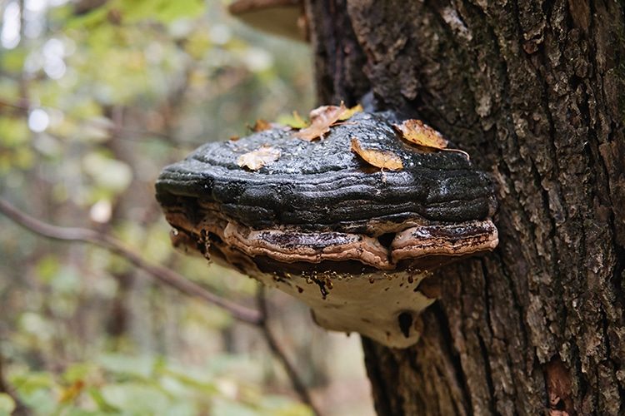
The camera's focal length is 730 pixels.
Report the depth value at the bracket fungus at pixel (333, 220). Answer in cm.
45.9cm, roughly.
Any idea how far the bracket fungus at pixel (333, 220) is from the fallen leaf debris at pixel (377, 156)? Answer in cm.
The distance is about 5.6cm.
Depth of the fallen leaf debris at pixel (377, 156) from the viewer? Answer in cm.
I'd say 48.2cm.
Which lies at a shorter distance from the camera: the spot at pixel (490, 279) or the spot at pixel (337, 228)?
Looks like the spot at pixel (337, 228).
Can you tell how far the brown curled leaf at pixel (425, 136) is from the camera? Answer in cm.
Estimated at 53.7cm.
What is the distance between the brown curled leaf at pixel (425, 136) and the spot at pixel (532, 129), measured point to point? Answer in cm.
Roughly 7.9cm.
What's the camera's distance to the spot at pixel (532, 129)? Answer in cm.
Maybe 53.5cm.
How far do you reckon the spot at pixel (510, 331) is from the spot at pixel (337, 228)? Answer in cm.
Roughly 19.2cm in a straight line.
